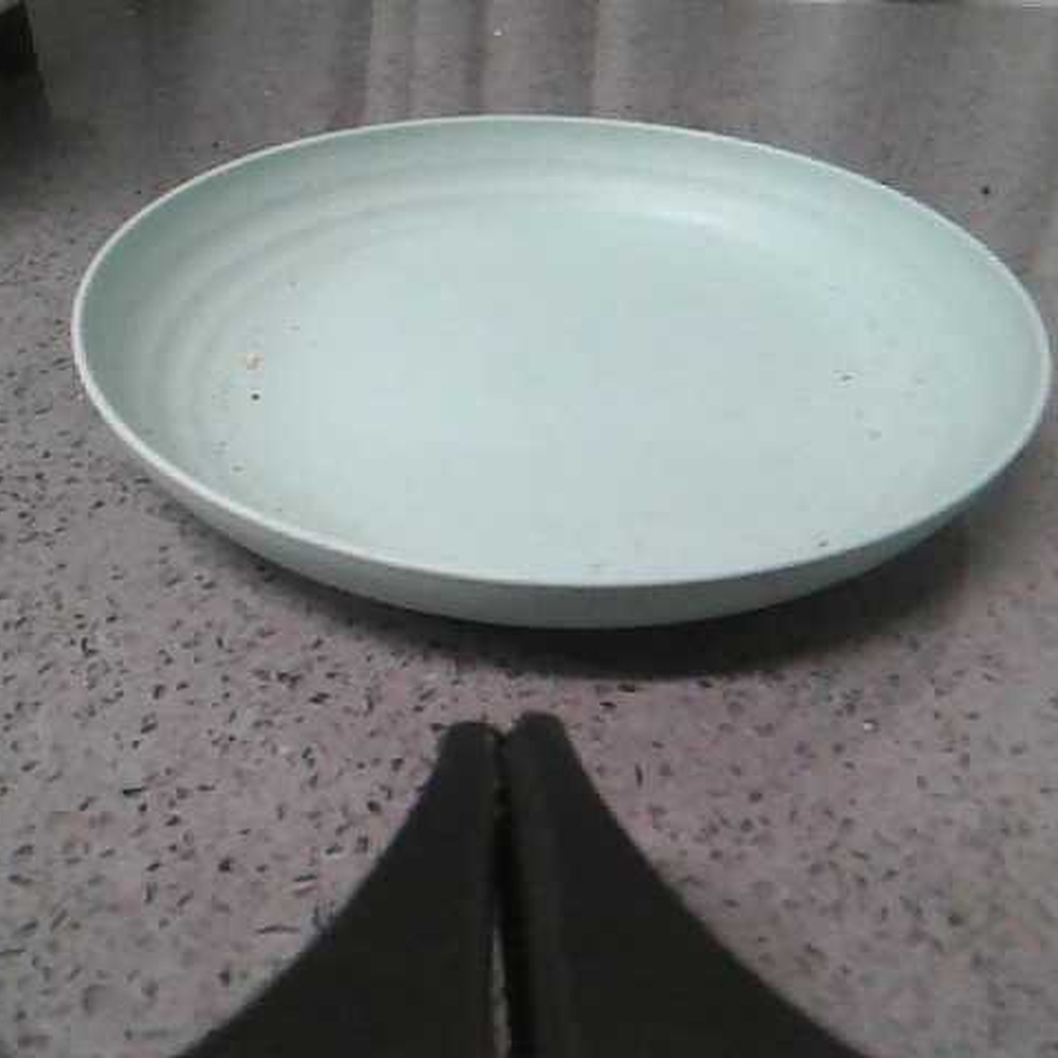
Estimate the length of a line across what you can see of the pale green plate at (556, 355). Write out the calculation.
Actual size: about 18.2 cm
Edges: (78, 372), (1052, 372)
Size in pixels = 1052 - 78 = 974 px
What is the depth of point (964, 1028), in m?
0.137
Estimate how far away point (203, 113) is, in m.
0.392
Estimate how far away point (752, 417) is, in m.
0.240
